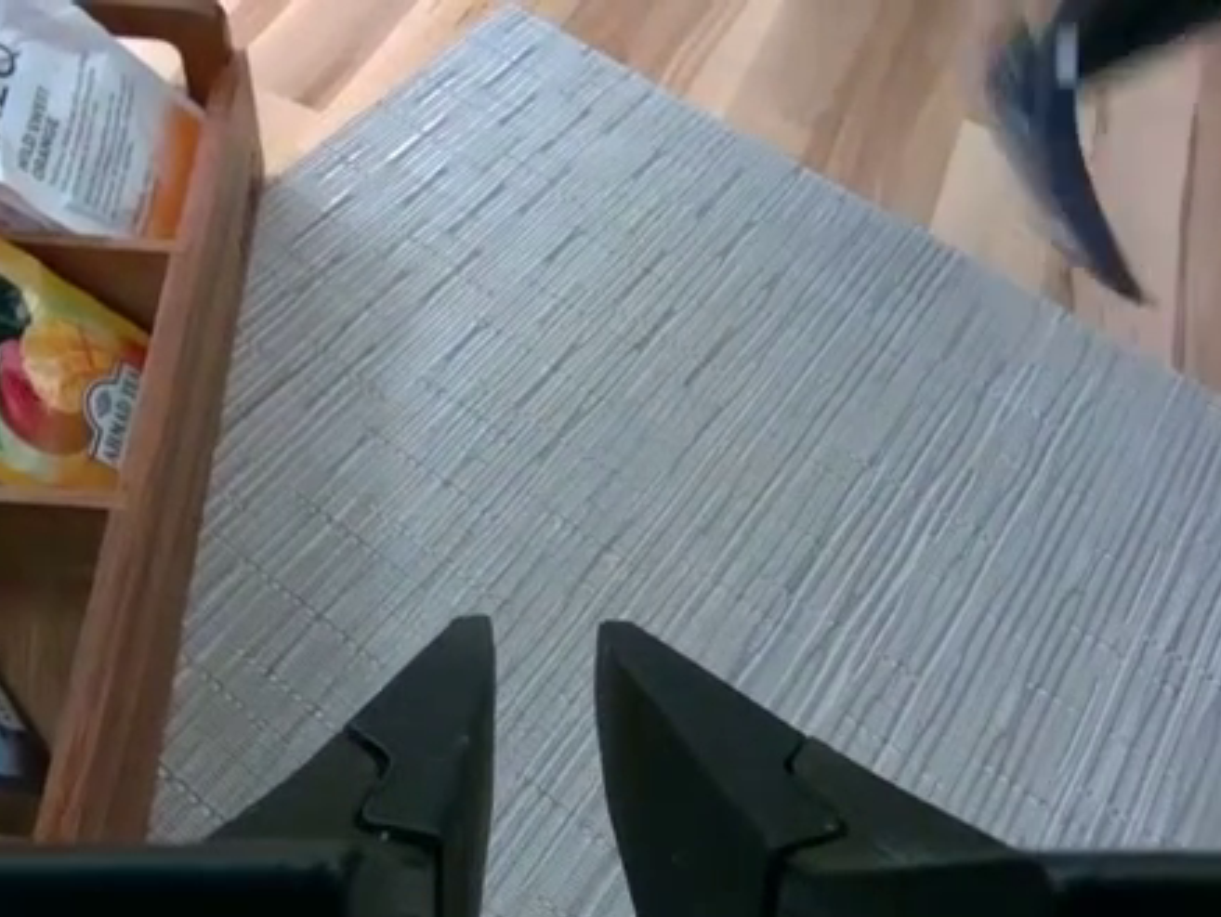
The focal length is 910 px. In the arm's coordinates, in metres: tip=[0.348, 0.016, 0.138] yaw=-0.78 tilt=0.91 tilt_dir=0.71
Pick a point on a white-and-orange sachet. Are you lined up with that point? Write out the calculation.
White-and-orange sachet: at (23, 112)
Where the gripper would land if lowered straight down: (467, 873)
Offset right in the image ~ -0.126 m
Offset up in the image ~ 0.176 m
Image right, in the arm's axes = (cos(yaw), sin(yaw)) = (cos(-0.78), sin(-0.78)) = (0.711, -0.703)
Image up, in the arm's axes = (-sin(yaw), cos(yaw)) = (0.703, 0.711)
Move = offset right * image right + offset up * image up = -0.126 * (0.711, -0.703) + 0.176 * (0.703, 0.711) = (0.034, 0.214) m
Goal = tip + move = (0.348, 0.016) + (0.034, 0.214) = (0.382, 0.230) m
Length of the move = sqrt(0.034**2 + 0.214**2) = 0.217 m
Lined up (within 0.02 m)? 0.217 >= 0.02, so no
